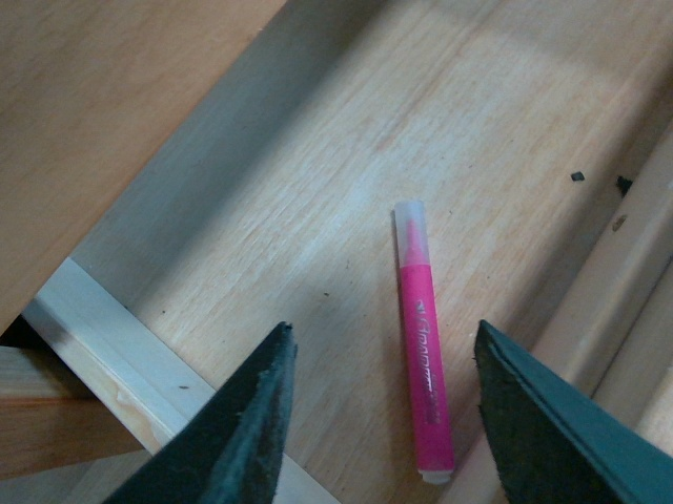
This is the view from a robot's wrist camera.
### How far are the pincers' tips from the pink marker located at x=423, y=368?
10.3 centimeters

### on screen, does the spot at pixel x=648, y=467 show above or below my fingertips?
below

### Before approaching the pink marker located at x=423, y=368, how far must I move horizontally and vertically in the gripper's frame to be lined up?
3.2 centimeters to the right; 7.3 centimeters down

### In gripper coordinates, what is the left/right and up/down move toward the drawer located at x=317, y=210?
2.0 centimeters to the left; 2.9 centimeters down

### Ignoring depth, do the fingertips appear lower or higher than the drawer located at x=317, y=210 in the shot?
lower

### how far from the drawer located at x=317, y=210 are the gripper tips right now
15.3 centimeters

